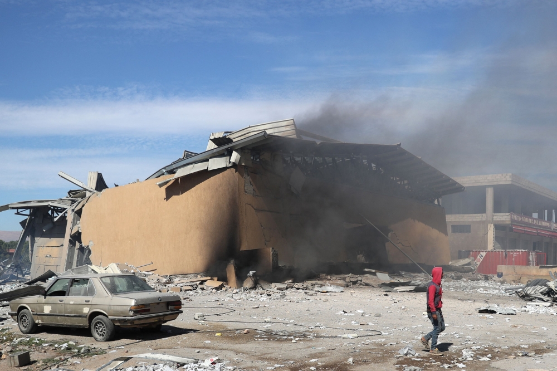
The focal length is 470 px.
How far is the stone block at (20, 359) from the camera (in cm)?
691.0
